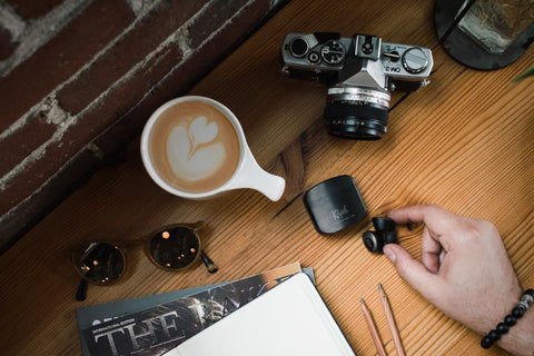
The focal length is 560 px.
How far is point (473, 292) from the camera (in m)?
0.552
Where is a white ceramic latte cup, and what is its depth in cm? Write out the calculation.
Position in the image: (240, 172)
Endpoints: (144, 128), (283, 189)
Apparent size = sqrt((283 - 144)^2 + (189 - 128)^2) = 152 px
Actual size: about 13.8 cm
Depth = focal length * actual size / apparent size = 560 * 13.8 / 152 = 50.8 cm
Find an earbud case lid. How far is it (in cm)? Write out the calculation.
Position in the image: (335, 205)
Endpoints: (309, 214), (361, 195)
Apparent size = sqrt((361 - 309)^2 + (214 - 195)^2) = 55 px
Actual size: about 5.5 cm
Depth = focal length * actual size / apparent size = 560 * 5.5 / 55 = 56.0 cm
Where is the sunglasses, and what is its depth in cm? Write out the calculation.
Position in the image: (155, 247)
Endpoints: (76, 268), (199, 243)
Apparent size = sqrt((199 - 76)^2 + (268 - 243)^2) = 126 px
Actual size: about 12.5 cm
Depth = focal length * actual size / apparent size = 560 * 12.5 / 126 = 55.6 cm
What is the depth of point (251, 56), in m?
0.578
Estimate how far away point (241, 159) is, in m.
0.505
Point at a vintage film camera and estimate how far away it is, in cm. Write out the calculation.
Position in the image: (355, 77)
Endpoints: (280, 59), (425, 85)
Apparent size = sqrt((425 - 280)^2 + (85 - 59)^2) = 147 px
Actual size: about 14.2 cm
Depth = focal length * actual size / apparent size = 560 * 14.2 / 147 = 54.1 cm
